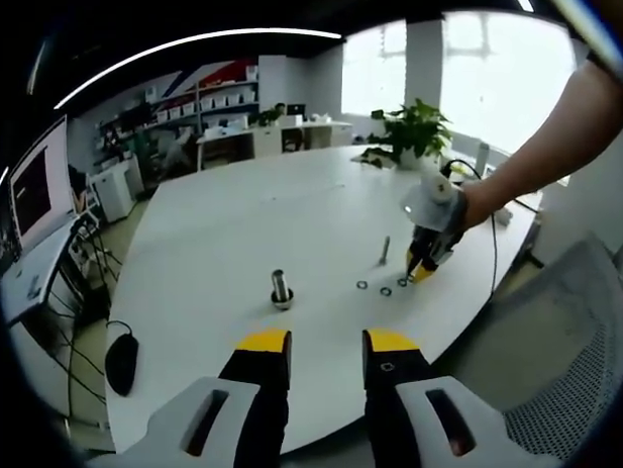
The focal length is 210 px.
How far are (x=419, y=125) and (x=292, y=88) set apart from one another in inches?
184.86

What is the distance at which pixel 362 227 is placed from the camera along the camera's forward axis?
50.0cm

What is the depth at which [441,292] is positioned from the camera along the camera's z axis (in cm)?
32.0

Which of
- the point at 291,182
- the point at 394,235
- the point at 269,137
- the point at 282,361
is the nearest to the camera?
the point at 282,361

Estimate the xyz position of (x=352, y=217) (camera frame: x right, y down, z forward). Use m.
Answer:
(0.106, -0.041, 0.540)

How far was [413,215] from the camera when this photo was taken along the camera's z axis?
251mm

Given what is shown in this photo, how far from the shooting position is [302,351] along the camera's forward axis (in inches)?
10.10

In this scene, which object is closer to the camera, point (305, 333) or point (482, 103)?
point (305, 333)

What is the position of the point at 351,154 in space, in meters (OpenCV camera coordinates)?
(0.228, -0.459, 1.155)

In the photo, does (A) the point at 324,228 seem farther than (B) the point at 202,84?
No

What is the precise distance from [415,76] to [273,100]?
331.0cm

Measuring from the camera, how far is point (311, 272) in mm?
383

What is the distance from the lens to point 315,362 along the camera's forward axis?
0.242 meters

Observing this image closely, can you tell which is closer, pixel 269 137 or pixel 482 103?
pixel 482 103

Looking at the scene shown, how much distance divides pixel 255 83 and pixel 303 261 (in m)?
5.172

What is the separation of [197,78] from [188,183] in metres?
4.792

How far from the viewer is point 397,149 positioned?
2.697ft

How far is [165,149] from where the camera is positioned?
3645 mm

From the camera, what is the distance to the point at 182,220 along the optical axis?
0.566 meters

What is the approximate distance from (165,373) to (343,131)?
3.570 meters

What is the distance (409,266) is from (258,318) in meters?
0.270

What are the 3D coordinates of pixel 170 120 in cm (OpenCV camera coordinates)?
(-325.4, -257.0, 358.2)

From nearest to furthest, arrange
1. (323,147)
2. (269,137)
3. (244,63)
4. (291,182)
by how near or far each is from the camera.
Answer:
(291,182) < (269,137) < (323,147) < (244,63)
